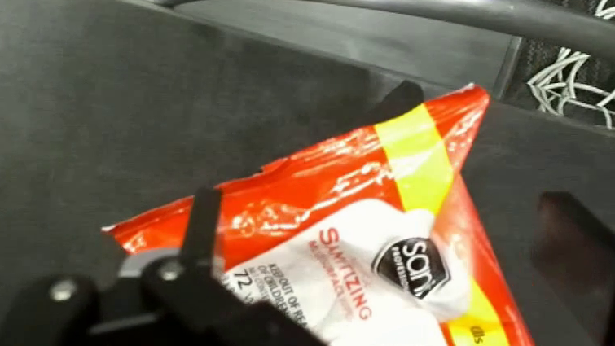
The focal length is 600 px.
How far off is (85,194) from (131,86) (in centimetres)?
5.6

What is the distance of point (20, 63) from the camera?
0.255 meters

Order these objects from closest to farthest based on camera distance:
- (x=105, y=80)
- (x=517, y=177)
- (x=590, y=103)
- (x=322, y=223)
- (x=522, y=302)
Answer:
(x=322, y=223) → (x=105, y=80) → (x=517, y=177) → (x=522, y=302) → (x=590, y=103)

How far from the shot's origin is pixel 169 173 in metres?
0.276

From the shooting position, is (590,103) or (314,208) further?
(590,103)

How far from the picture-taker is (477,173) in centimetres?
29.7

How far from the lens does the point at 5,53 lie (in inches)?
9.96

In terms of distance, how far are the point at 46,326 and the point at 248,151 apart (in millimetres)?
186

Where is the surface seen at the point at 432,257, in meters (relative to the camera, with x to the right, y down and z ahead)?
(0.050, 0.034, 0.244)

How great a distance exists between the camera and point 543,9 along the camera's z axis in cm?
35.9

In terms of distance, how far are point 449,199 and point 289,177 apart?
0.244ft

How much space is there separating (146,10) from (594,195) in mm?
234

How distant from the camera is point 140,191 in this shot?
0.908 feet

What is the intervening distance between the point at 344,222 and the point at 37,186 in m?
0.144

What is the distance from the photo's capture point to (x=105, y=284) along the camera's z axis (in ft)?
0.947

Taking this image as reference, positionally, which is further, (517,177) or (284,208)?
(517,177)

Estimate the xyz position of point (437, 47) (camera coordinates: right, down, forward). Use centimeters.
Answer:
(25.2, -24.7, 117.9)

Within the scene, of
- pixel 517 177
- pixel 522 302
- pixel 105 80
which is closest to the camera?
pixel 105 80

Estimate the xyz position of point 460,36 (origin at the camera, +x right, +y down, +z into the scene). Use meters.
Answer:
(0.298, -0.268, 1.178)

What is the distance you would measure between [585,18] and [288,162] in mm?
228

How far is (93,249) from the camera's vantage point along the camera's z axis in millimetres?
283

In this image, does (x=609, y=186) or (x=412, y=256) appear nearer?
(x=412, y=256)

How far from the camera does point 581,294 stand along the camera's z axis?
14.4 cm
